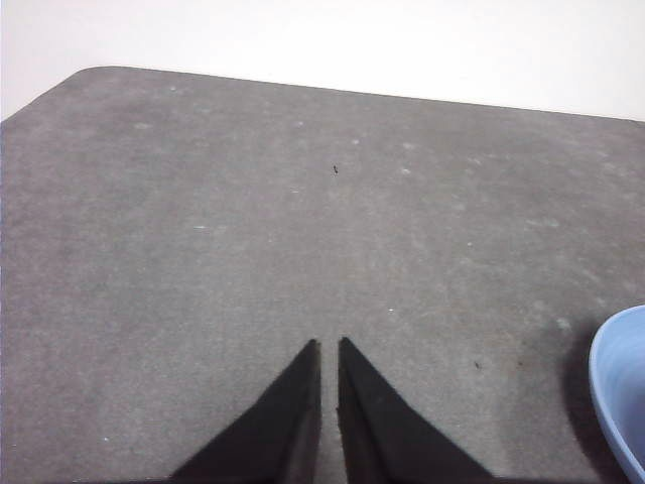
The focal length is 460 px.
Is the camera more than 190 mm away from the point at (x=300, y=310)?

Yes.

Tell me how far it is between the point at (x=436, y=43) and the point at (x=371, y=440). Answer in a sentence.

The vector from the point at (x=436, y=43) to the point at (x=371, y=440) has a length of 68.8 cm.

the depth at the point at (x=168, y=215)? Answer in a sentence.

In this image, the depth of the point at (x=168, y=215) is roughly 36.6 cm.

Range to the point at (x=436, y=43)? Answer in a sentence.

Relative to the camera, the point at (x=436, y=43) sits at a depth of 66.7 cm.

